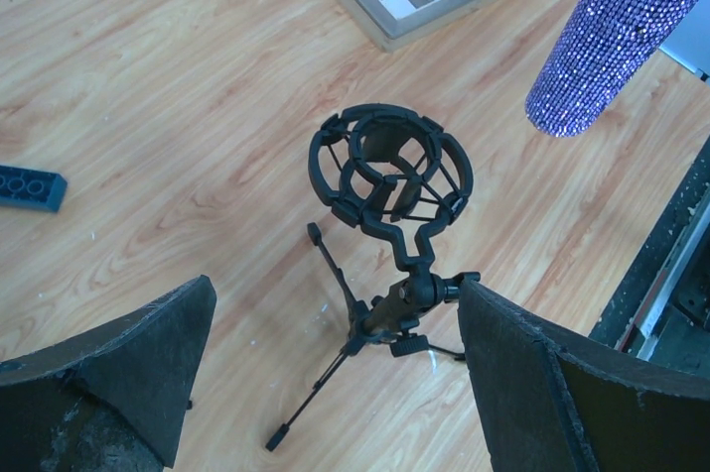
Is the purple glitter microphone less than 8 inches from where the fingers end?
=> yep
For this frame, decide whether the end effector is aligned with the tripod stand @ x=407, y=298 to within 1 inch.
=> nope
Along the gripper's pointing direction, how far is the fingertip plane from the tripod stand @ x=407, y=298? [inches]
=> about 1.2 inches
